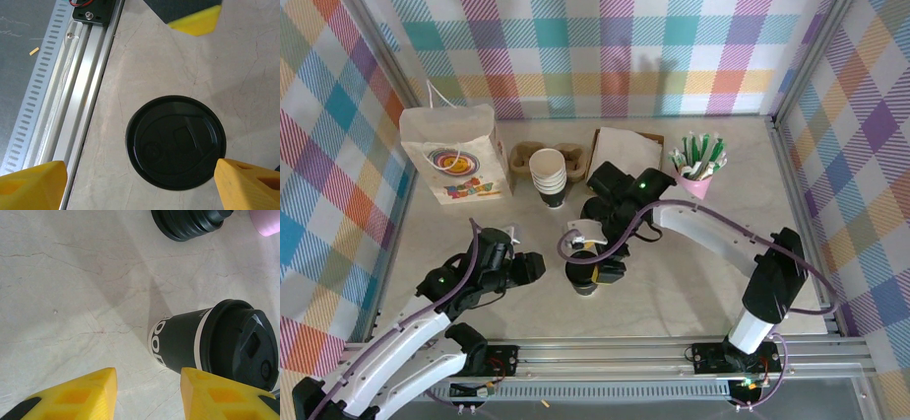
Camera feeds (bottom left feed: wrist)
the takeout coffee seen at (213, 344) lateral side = right
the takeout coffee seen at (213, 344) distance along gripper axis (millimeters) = 49
